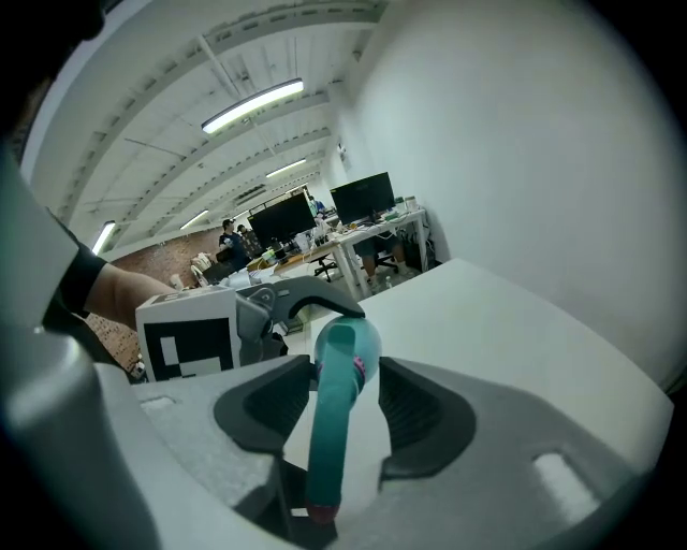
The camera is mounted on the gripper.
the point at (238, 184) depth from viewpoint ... 3.79 m
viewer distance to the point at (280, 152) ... 3.13 m
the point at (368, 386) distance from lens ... 0.29 m
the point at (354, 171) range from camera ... 2.41 m
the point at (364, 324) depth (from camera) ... 0.17 m
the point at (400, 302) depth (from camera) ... 0.47 m
